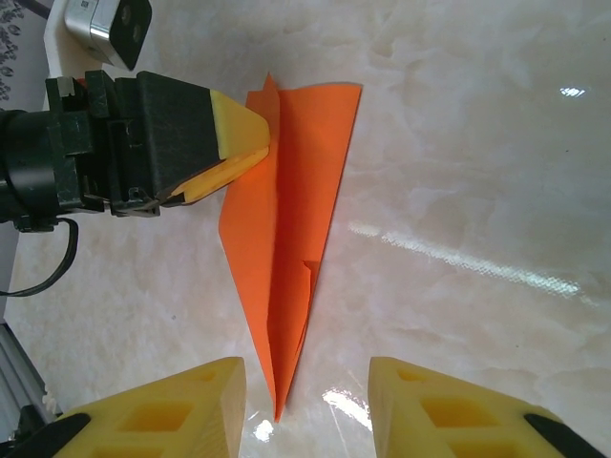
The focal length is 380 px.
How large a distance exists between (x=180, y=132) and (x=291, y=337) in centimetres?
12.4

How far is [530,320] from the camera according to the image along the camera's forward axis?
0.14m

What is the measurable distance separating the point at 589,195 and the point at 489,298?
53 millimetres

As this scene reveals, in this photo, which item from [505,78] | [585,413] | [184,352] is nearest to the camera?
[585,413]

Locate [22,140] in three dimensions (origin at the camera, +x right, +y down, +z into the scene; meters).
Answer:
(-0.129, -0.042, 0.169)

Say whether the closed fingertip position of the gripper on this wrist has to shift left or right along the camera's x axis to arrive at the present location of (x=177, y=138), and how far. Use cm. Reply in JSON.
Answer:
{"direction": "left", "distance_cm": 5.9}

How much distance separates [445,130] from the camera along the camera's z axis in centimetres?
17.2

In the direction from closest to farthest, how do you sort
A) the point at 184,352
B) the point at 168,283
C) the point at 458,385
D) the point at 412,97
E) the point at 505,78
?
the point at 458,385 → the point at 505,78 → the point at 412,97 → the point at 184,352 → the point at 168,283

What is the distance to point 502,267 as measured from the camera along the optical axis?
15.3 cm

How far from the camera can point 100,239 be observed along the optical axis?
383 mm

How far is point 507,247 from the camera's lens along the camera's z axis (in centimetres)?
15.2

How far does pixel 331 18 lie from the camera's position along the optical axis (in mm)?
220

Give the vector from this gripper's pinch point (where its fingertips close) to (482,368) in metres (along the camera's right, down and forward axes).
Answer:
(0.072, 0.021, 0.060)

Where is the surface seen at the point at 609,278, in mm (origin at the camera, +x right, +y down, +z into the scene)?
(107, 16, 131)

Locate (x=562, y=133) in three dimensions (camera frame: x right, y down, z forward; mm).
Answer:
(100, -39, 144)

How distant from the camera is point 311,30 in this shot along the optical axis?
9.01 inches

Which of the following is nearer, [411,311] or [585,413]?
[585,413]

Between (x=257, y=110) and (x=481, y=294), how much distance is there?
0.18 metres

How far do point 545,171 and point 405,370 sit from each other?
0.11 m

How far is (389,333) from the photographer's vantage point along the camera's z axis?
7.09 inches

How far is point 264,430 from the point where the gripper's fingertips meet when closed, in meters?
0.15

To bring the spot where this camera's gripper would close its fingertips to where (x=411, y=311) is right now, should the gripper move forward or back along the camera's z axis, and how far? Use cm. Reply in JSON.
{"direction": "forward", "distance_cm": 8.1}

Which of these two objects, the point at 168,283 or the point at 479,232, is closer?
the point at 479,232

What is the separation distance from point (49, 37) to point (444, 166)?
19.4 cm

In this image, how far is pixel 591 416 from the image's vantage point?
13.1 centimetres

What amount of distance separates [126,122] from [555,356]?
199mm

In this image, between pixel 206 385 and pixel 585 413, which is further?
pixel 585 413
